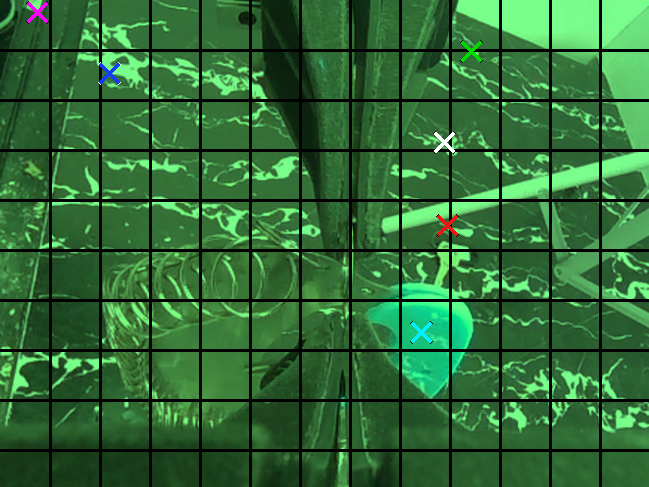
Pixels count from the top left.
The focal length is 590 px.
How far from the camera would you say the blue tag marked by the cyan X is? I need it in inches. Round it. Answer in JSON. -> {"result_in": 7}
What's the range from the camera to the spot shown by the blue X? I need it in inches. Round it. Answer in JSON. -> {"result_in": 19}
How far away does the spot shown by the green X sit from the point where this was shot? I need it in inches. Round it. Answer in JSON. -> {"result_in": 29}
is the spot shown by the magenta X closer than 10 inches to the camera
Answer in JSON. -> {"result": false}
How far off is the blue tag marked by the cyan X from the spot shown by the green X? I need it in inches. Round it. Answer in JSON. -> {"result_in": 25}
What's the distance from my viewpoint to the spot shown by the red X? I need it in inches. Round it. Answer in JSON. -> {"result_in": 22}
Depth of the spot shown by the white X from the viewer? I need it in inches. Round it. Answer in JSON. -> {"result_in": 25}
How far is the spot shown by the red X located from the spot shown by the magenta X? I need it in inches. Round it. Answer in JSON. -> {"result_in": 16}
